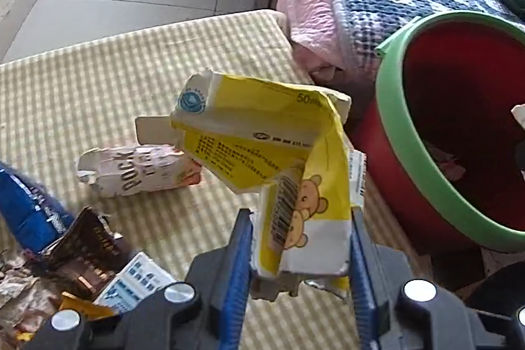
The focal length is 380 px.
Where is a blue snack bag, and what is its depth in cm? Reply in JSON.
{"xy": [38, 220], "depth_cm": 21.8}
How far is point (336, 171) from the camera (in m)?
0.121
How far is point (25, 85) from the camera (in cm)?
31.5
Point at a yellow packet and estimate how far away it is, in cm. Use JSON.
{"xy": [270, 138], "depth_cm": 14.3}
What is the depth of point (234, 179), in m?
0.157
